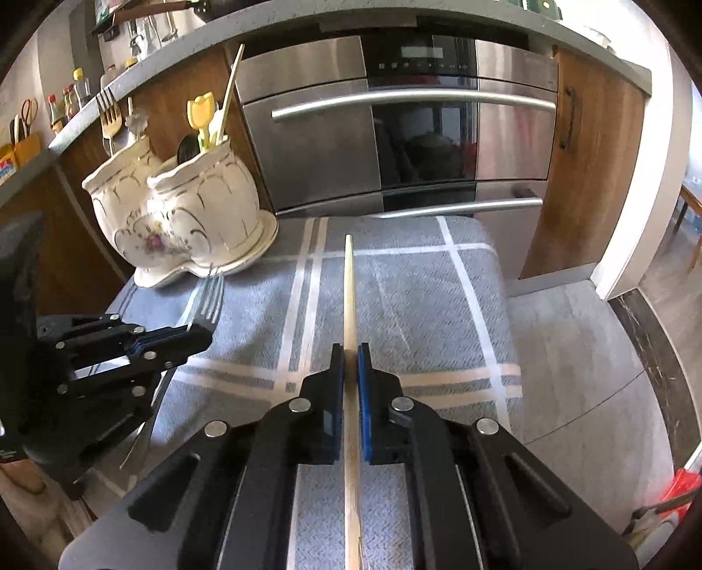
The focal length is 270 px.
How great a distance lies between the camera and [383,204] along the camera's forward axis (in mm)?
490

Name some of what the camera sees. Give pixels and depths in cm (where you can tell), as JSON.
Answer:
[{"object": "grey checked cloth", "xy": [417, 307], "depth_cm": 18.6}, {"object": "steel oven", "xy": [395, 131], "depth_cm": 39.4}, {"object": "wooden chopstick", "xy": [348, 289]}]

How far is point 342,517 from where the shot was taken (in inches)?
3.95

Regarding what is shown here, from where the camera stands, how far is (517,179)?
0.459m

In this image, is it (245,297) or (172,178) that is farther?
(245,297)

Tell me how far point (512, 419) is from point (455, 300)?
9.4 cm

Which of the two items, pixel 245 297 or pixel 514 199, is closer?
pixel 245 297

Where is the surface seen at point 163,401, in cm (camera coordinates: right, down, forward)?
(-14.2, 8.8, 15.9)

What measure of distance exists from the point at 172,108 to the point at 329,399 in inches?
19.48

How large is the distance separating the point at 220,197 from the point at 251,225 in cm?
4.3

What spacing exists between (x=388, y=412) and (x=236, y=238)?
189 mm

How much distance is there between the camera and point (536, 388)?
559 mm

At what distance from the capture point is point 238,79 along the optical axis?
0.984 feet

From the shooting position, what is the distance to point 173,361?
0.454 ft

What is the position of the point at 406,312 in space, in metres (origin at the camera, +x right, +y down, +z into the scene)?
(0.041, 0.018, 0.185)

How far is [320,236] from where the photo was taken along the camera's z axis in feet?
0.855

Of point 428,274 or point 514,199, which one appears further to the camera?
point 514,199

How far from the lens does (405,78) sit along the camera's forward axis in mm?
326
